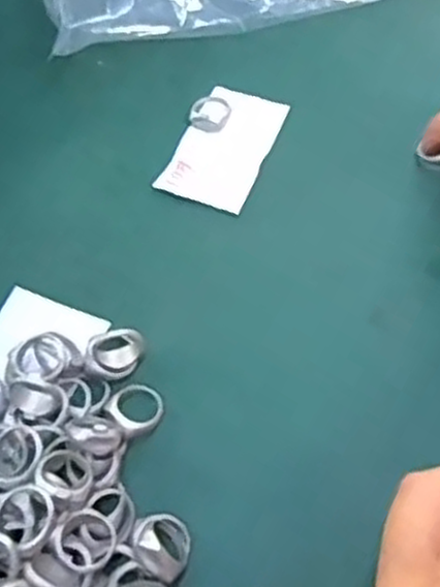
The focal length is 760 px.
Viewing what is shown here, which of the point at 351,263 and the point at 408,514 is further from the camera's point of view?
the point at 351,263

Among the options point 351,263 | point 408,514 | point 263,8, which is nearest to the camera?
point 408,514

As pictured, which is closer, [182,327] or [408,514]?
[408,514]

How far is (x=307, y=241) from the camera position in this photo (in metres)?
0.388

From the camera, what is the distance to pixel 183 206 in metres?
0.405

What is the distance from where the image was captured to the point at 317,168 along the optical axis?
40.9cm

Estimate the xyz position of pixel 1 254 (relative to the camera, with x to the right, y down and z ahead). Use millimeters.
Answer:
(-110, -21, 401)

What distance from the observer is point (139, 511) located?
33.6 centimetres

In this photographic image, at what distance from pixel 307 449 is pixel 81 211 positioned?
169 mm

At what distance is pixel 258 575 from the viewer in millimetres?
322

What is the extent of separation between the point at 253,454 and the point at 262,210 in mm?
123

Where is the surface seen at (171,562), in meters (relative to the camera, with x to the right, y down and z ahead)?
(-0.017, 0.100, 0.314)

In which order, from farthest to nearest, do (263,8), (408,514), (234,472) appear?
1. (263,8)
2. (234,472)
3. (408,514)

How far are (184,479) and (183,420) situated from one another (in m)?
0.025

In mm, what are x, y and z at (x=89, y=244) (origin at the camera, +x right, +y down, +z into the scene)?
(-66, -26, 401)

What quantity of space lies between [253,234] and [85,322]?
93 millimetres

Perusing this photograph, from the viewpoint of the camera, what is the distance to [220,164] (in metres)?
0.413

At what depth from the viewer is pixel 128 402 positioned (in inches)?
14.09

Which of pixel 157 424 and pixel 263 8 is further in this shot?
pixel 263 8

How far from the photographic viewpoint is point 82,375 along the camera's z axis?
36.0 cm

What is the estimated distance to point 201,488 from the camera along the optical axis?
0.341 m

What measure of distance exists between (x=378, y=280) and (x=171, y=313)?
4.00 inches

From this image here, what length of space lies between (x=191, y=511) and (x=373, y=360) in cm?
10.3
